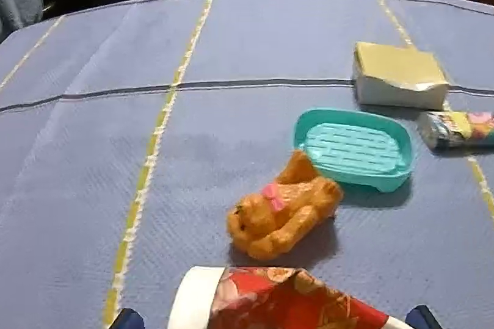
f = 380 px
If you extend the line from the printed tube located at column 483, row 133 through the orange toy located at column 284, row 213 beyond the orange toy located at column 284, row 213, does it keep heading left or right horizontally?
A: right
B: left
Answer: B
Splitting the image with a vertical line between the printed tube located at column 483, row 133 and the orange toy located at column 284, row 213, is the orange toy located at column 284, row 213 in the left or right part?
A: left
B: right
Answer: A
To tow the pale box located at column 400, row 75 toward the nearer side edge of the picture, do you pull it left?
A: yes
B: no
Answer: B
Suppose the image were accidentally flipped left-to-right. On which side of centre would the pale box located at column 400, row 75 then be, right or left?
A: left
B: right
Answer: A
